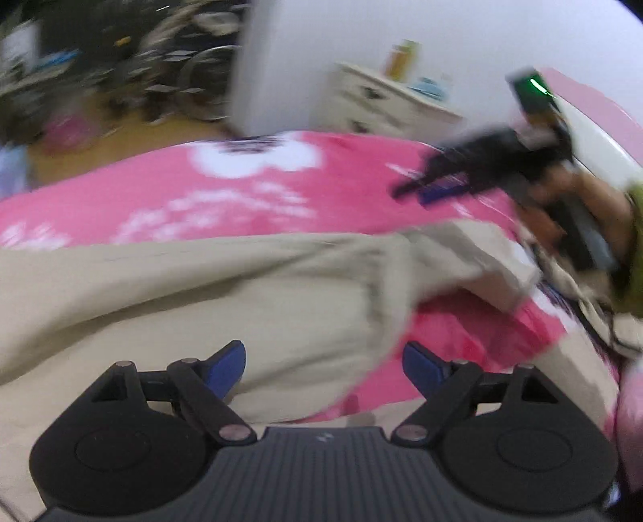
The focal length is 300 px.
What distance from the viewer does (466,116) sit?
4.029 ft

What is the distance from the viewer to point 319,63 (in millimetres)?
1227

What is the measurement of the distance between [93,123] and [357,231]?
1.747m

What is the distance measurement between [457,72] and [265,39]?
3.091 ft

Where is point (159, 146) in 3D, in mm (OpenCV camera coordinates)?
(-840, -629, 1246)

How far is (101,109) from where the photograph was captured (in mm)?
1264

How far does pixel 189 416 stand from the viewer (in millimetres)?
71

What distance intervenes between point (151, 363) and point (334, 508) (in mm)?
167

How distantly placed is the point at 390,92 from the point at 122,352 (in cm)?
134.0

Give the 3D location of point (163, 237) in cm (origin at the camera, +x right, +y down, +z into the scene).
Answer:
(-14.4, -2.9, 23.6)

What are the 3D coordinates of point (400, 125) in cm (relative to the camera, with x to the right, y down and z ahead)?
(32.6, -62.9, 115.1)

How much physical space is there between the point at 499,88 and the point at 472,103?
0.574ft

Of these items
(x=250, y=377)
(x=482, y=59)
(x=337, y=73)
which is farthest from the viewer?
(x=337, y=73)

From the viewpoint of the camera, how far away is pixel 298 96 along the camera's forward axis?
1.332 metres

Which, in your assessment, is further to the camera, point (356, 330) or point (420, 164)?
point (420, 164)

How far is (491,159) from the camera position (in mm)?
191

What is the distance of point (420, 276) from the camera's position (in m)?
0.246

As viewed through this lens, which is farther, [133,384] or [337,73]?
[337,73]

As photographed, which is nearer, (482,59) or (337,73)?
(482,59)

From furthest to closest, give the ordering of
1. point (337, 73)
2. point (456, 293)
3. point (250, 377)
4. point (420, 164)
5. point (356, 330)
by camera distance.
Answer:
point (337, 73) > point (420, 164) > point (456, 293) > point (356, 330) > point (250, 377)

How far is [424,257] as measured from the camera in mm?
252

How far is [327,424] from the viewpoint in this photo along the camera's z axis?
171 mm

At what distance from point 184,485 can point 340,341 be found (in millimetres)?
178
